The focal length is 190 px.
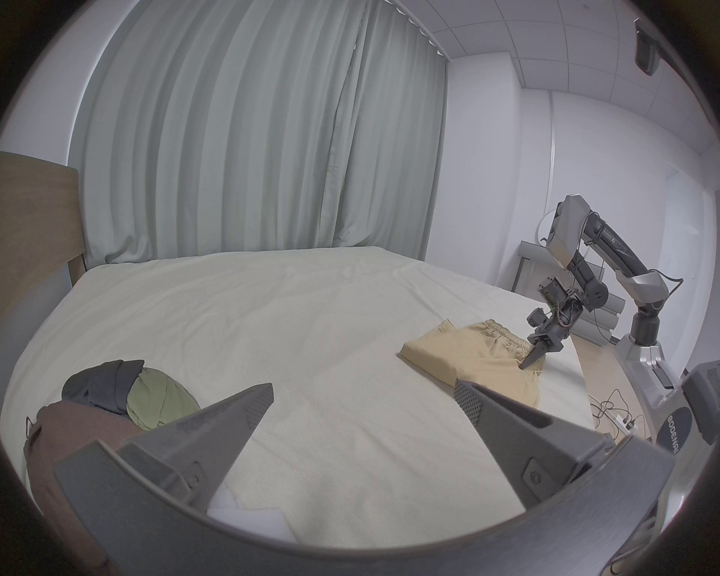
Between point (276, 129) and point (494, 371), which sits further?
point (276, 129)

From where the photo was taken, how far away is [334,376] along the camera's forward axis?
0.966 feet

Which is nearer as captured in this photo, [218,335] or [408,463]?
[408,463]

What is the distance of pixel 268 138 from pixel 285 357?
1.15 m

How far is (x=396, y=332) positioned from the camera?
437 millimetres

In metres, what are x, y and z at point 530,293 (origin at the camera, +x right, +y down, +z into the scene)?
(2.091, 0.065, 1.923)

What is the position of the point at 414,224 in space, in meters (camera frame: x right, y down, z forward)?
(0.568, -0.675, 1.948)

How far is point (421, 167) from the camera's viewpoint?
171.0cm

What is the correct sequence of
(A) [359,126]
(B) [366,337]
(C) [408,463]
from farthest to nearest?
(A) [359,126] → (B) [366,337] → (C) [408,463]

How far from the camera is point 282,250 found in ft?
3.82

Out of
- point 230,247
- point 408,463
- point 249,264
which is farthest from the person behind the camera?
point 230,247

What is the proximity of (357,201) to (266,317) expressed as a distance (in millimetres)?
1237

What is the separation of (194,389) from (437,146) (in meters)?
2.54

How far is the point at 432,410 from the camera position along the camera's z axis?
9.87 inches

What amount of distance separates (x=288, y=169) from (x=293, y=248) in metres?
0.50

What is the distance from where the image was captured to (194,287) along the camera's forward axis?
1.586 ft

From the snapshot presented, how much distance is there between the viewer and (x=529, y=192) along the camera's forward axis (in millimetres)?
1576

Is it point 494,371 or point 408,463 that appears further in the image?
point 494,371

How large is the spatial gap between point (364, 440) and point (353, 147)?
1564 millimetres

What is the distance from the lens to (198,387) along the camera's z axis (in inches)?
8.35

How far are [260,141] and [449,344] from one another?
1.24 meters

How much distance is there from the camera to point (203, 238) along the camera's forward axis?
825 millimetres

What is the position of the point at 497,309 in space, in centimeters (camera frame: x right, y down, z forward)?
(51.9, 8.0, 64.1)
